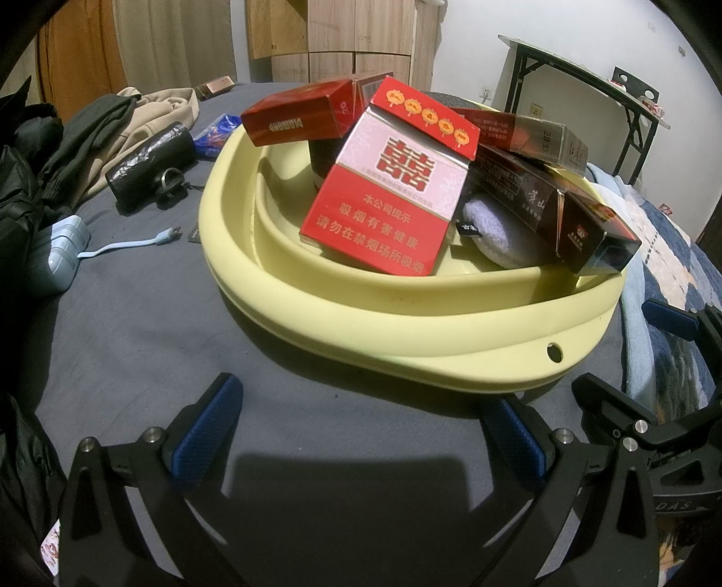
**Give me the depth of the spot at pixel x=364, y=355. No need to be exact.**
about 8 centimeters

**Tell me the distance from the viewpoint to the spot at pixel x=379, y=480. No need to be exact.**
about 9 centimeters

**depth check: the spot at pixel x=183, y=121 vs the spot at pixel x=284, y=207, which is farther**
the spot at pixel x=183, y=121

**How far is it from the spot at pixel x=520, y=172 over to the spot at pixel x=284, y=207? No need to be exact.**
about 13 centimeters

